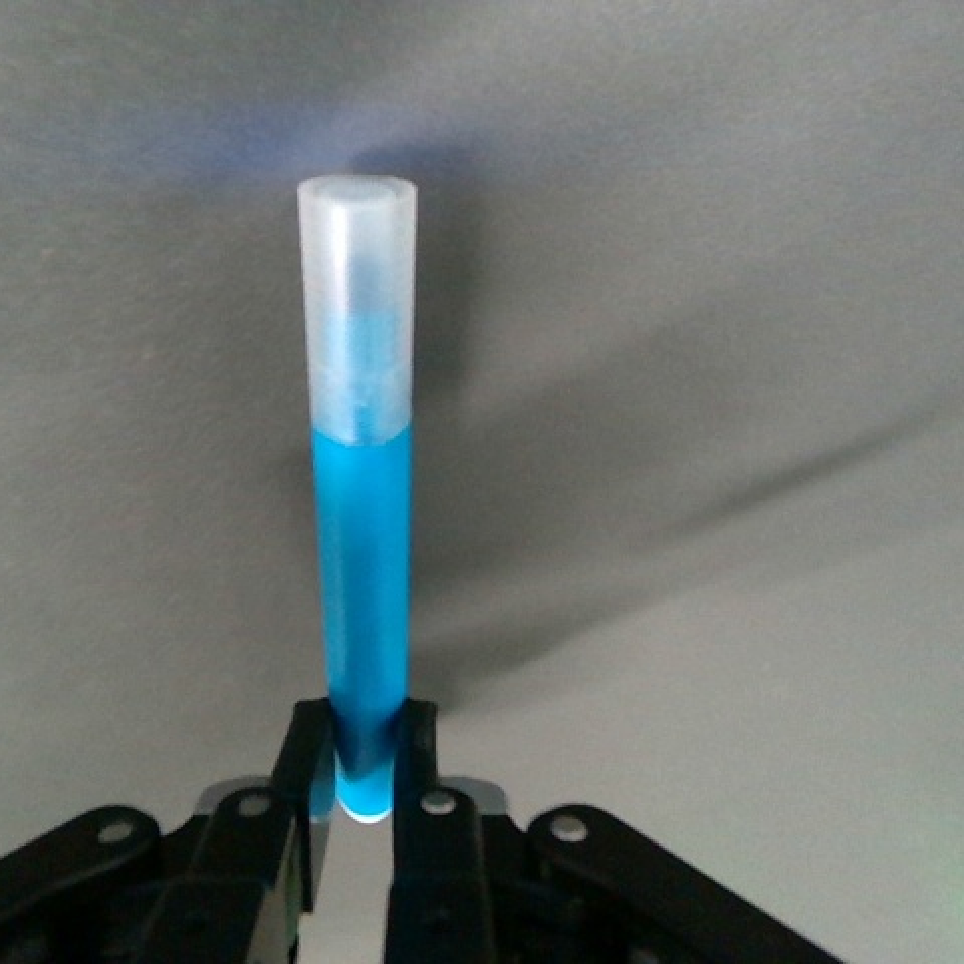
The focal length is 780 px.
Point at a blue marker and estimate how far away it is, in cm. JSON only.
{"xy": [356, 219], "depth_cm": 9.5}
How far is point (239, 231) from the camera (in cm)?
11.7
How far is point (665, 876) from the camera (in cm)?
9.9
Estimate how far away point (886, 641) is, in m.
0.185
